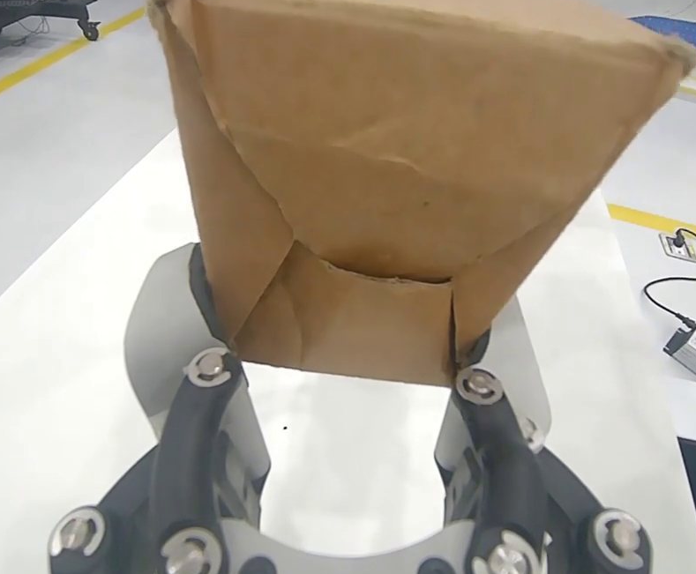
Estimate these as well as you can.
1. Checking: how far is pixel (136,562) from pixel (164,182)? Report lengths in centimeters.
47.3 cm
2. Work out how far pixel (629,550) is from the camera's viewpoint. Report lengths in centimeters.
6.7 cm
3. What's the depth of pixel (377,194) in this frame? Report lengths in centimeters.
7.3 cm
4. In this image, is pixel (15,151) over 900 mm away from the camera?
yes
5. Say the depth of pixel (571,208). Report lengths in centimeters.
7.3 cm
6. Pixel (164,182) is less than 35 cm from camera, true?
no
